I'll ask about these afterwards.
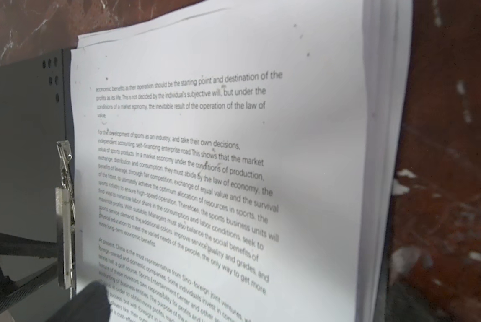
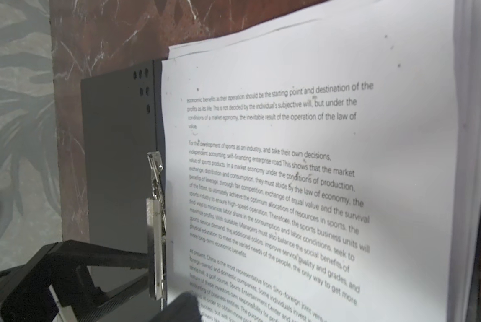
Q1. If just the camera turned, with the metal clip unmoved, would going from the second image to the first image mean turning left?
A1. no

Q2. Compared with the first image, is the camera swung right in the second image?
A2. no

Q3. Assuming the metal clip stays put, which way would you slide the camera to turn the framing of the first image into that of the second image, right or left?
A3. left

